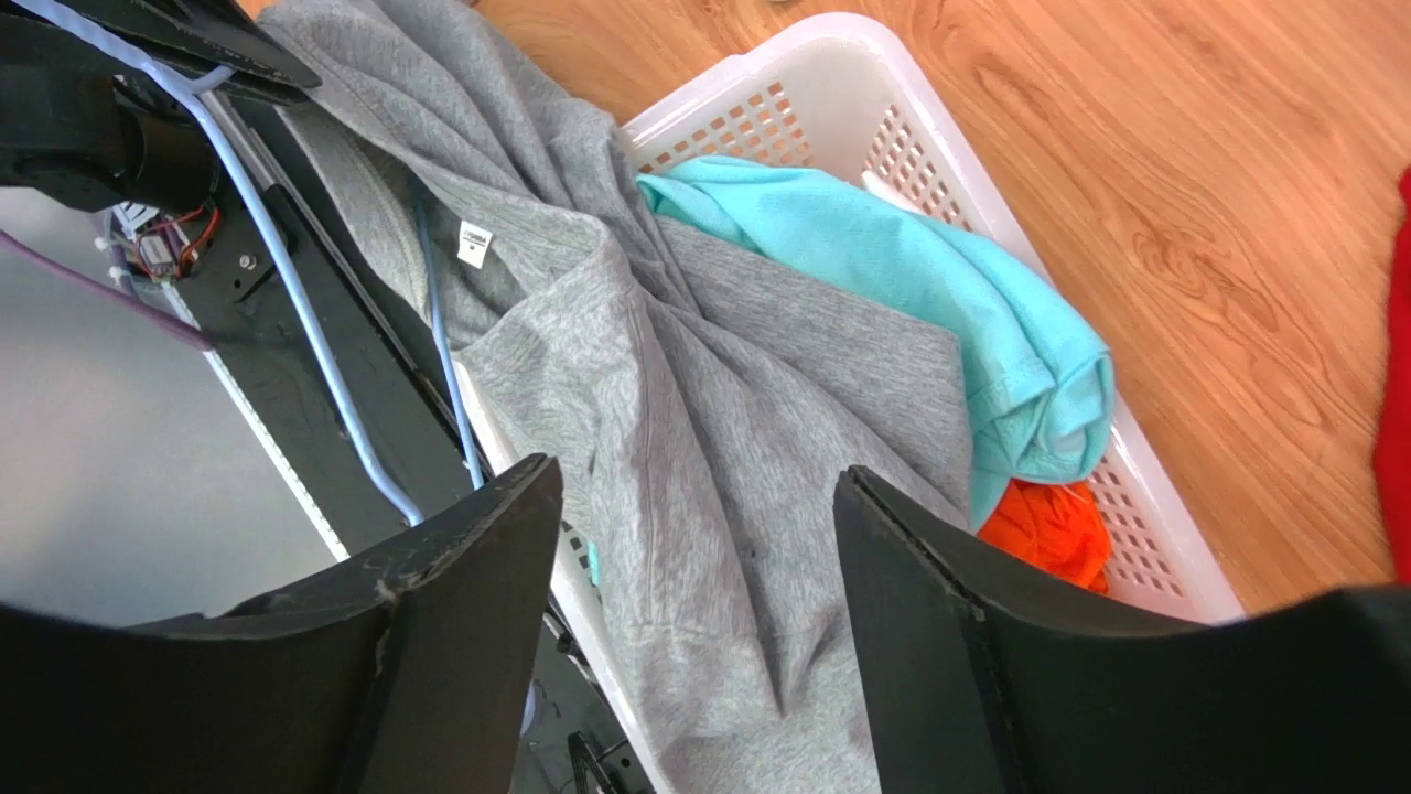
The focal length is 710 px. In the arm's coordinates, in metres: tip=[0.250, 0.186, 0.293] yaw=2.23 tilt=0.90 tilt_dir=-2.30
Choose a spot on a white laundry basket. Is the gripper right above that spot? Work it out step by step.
White laundry basket: pixel (820, 103)
Going straight down, the gripper lands at: (772, 438)
Gap right in the picture ≈ 0.014 m
Gap up in the picture ≈ 0.160 m
Picture right, in the arm's axes = (cos(yaw), sin(yaw)) = (cos(2.23), sin(2.23)) = (-0.612, 0.790)
Picture up, in the arm's axes = (-sin(yaw), cos(yaw)) = (-0.790, -0.612)
Move = gap right × picture right + gap up × picture up = 0.014 × (-0.612, 0.790) + 0.160 × (-0.790, -0.612) = (-0.135, -0.087) m
Target = tip + move = (0.250, 0.186) + (-0.135, -0.087) = (0.115, 0.099) m
Length of the move = √((-0.135)² + (-0.087)²) = 0.161 m
Lined up (within 0.02 m)? 0.161 ≥ 0.02, so no
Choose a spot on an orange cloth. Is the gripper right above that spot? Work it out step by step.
Orange cloth: pixel (1045, 522)
Going straight down, the gripper lands at: (772, 438)
Gap right in the picture ≈ 0.118 m
Gap up in the picture ≈ -0.045 m
Picture right, in the arm's axes = (cos(yaw), sin(yaw)) = (cos(2.23), sin(2.23)) = (-0.612, 0.790)
Picture up, in the arm's axes = (-sin(yaw), cos(yaw)) = (-0.790, -0.612)
Move = gap right × picture right + gap up × picture up = 0.118 × (-0.612, 0.790) + (-0.045) × (-0.790, -0.612) = (-0.037, 0.121) m
Target = tip + move = (0.250, 0.186) + (-0.037, 0.121) = (0.213, 0.307) m
Length of the move = √((-0.037)² + 0.121²) = 0.127 m
Lined up (within 0.02 m)? 0.127 ≥ 0.02, so no
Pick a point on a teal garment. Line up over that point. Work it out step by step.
Teal garment: pixel (790, 213)
Going straight down, the gripper lands at: (772, 438)
Gap right in the picture ≈ 0.003 m
Gap up in the picture ≈ 0.097 m
Picture right, in the arm's axes = (cos(yaw), sin(yaw)) = (cos(2.23), sin(2.23)) = (-0.612, 0.790)
Picture up, in the arm's axes = (-sin(yaw), cos(yaw)) = (-0.790, -0.612)
Move = gap right × picture right + gap up × picture up = 0.003 × (-0.612, 0.790) + 0.097 × (-0.790, -0.612) = (-0.078, -0.057) m
Target = tip + move = (0.250, 0.186) + (-0.078, -0.057) = (0.172, 0.129) m
Length of the move = √((-0.078)² + (-0.057)²) = 0.097 m
Lined up before the move (within 0.02 m)? 0.097 ≥ 0.02, so no
